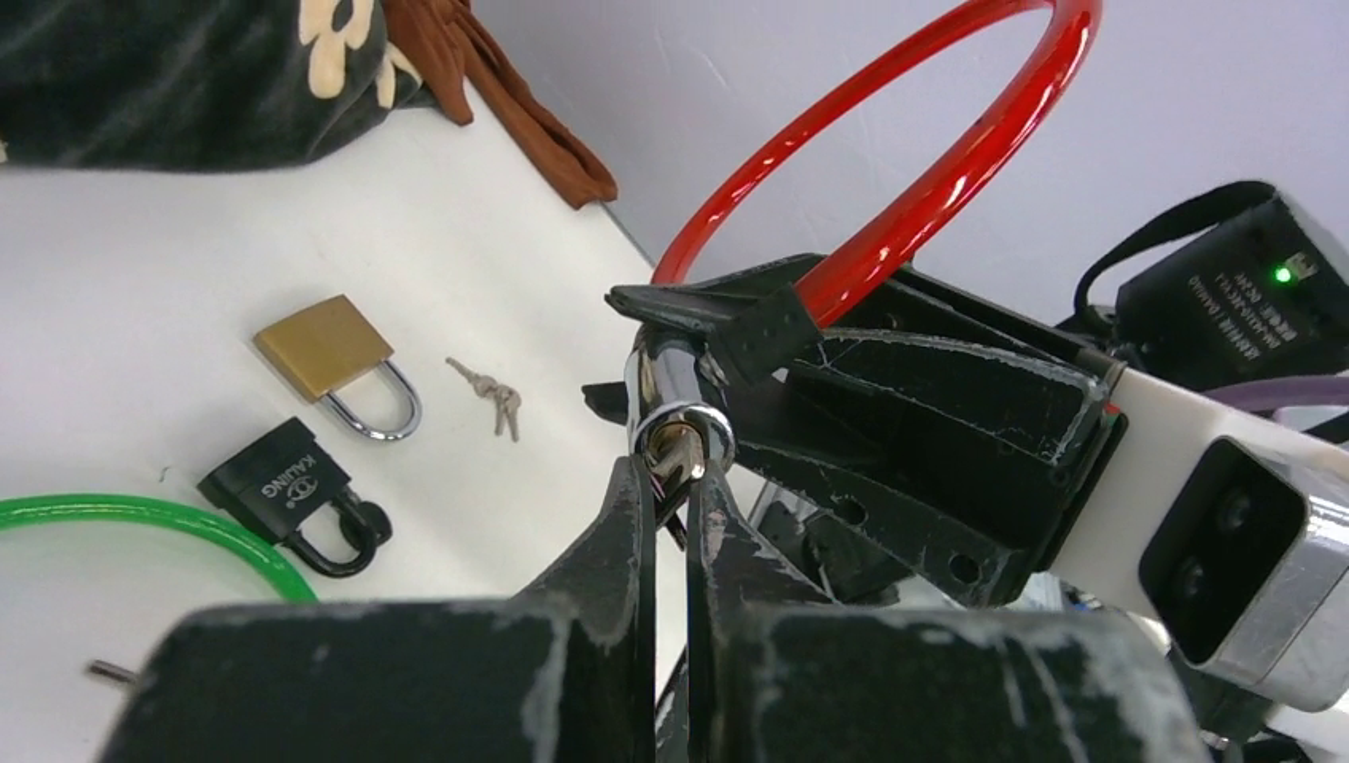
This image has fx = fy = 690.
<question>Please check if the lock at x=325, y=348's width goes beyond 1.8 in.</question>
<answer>yes</answer>
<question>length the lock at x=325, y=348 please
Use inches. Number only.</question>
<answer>3.8</answer>
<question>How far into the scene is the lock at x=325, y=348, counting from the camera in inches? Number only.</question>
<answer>16.6</answer>
